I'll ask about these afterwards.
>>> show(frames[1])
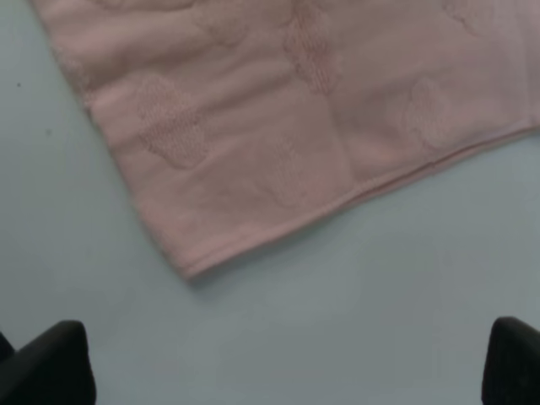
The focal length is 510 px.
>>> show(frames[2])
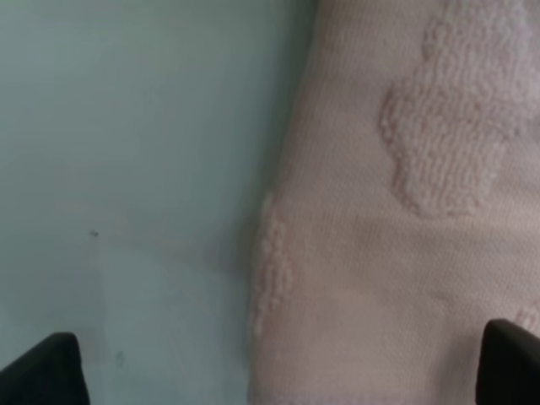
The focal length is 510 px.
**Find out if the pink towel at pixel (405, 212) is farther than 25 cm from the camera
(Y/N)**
N

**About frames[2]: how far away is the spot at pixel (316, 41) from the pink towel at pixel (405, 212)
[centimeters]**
4.3 cm

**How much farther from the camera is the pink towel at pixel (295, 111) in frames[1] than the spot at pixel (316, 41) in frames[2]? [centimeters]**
17.0 cm

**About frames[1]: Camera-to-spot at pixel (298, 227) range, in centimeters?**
28.8 cm

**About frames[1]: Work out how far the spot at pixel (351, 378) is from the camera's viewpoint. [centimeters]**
32.2 cm

